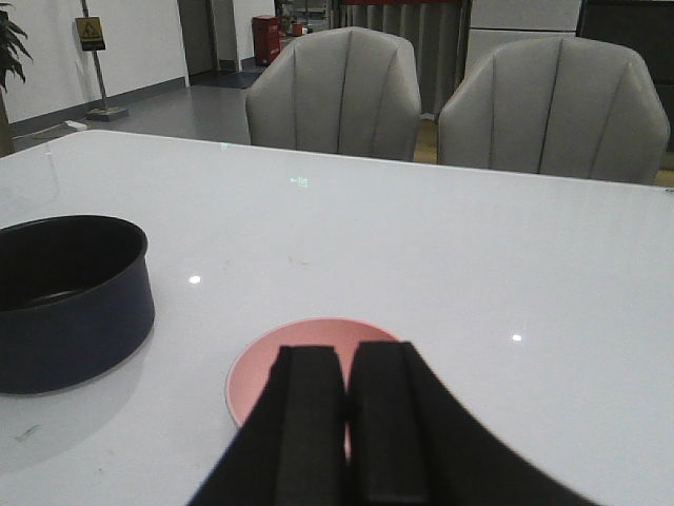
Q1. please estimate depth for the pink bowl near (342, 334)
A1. ~0.406 m

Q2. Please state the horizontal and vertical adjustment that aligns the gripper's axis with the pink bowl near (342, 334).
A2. 0.002 m right, 0.140 m down

